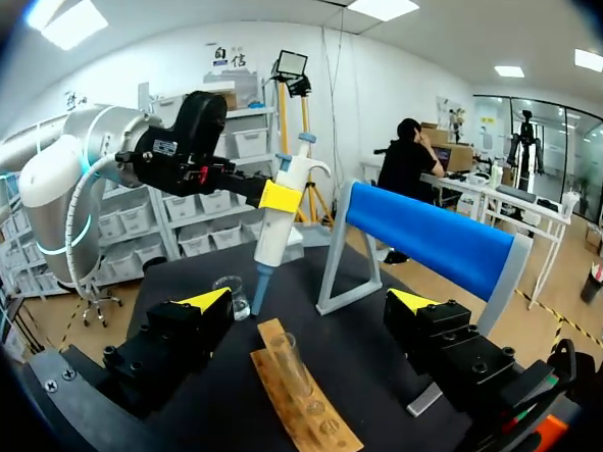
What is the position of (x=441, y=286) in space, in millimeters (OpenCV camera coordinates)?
(1097, 493, 1398)

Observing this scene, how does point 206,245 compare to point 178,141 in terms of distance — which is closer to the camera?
point 178,141

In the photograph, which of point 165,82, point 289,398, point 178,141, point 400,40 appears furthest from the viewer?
point 400,40

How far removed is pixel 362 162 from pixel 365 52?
171.7 cm

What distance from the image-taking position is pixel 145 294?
0.495m

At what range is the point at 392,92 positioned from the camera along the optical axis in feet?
8.508

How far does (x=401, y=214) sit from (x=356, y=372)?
26.4cm

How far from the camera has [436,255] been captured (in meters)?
0.203

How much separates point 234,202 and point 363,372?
1.844m

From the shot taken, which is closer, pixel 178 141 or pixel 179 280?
pixel 178 141

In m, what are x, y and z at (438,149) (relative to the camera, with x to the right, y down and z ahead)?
(1.317, -0.728, 1.679)

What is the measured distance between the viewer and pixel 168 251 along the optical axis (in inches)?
68.33

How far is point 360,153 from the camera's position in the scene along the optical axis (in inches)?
108.00

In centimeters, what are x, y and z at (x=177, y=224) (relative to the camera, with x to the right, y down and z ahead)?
(-110.0, 0.2, 167.8)

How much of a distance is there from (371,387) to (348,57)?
319.4 cm

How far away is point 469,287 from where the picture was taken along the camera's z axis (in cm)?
16.3

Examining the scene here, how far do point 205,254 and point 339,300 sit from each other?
0.493 meters

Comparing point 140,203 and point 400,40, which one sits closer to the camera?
point 140,203

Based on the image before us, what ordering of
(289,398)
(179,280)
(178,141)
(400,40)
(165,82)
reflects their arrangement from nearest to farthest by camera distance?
(178,141)
(289,398)
(179,280)
(165,82)
(400,40)

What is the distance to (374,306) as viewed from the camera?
0.425 meters

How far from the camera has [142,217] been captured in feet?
4.818

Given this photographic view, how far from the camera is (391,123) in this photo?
2774 mm

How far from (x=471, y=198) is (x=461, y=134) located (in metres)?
2.140
